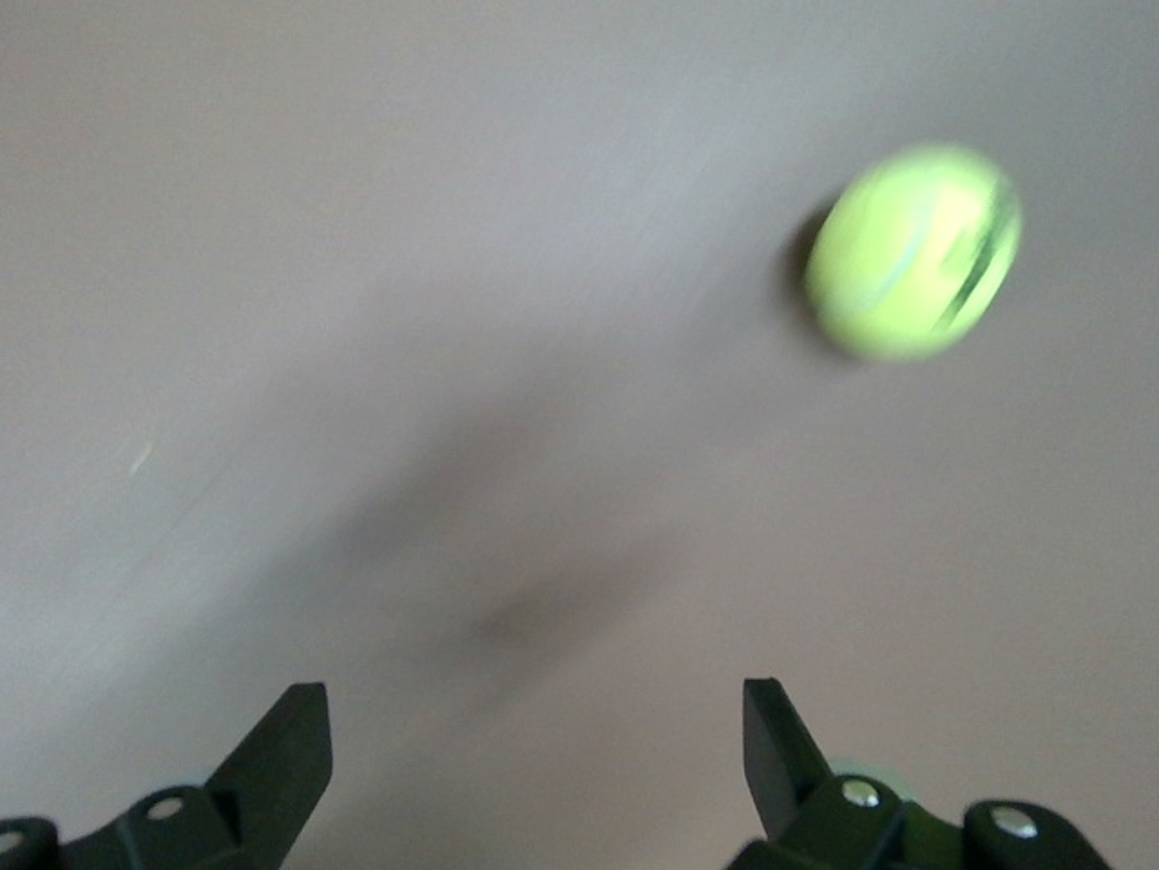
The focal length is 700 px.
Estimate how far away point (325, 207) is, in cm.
28.4
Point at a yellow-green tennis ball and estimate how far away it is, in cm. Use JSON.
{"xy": [915, 247], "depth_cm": 23.7}
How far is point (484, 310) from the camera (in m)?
0.29
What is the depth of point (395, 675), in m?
0.32
